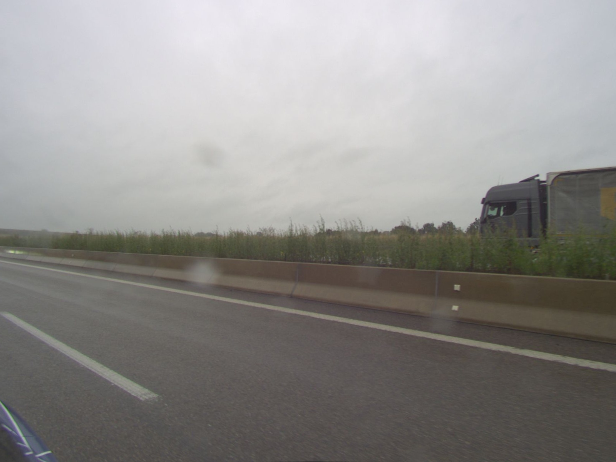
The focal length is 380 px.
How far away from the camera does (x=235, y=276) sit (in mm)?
10815

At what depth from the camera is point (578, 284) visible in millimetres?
5477

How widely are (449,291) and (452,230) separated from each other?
1.45 metres

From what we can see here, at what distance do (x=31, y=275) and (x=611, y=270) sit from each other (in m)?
19.4

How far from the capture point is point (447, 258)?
739 centimetres

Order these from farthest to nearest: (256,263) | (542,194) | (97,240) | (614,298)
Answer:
(97,240) > (542,194) > (256,263) > (614,298)

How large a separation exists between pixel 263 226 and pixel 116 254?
10.8 meters

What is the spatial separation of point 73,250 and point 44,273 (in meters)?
5.41

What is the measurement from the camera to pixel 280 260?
10.6 meters

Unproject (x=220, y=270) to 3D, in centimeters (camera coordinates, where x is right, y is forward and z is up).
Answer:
(-258, 1134, -114)

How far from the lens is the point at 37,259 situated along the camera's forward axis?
24.0 metres

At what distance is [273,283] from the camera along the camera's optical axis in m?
9.67

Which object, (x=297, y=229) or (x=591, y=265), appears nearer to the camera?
(x=591, y=265)

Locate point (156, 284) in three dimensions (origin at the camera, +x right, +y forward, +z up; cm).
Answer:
(-499, 1278, -171)

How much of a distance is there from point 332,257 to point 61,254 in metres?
18.2

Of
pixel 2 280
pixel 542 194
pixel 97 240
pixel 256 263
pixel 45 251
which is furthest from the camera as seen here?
pixel 45 251

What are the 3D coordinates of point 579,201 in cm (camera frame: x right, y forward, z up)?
(1060, 1476, 113)

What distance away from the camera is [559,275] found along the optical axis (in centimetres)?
636

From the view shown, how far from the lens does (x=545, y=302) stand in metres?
5.77

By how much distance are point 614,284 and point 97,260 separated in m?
18.6

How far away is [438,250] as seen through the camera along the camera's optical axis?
25.5ft

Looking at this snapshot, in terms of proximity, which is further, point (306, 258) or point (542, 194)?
point (542, 194)

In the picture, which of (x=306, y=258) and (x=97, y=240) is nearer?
(x=306, y=258)
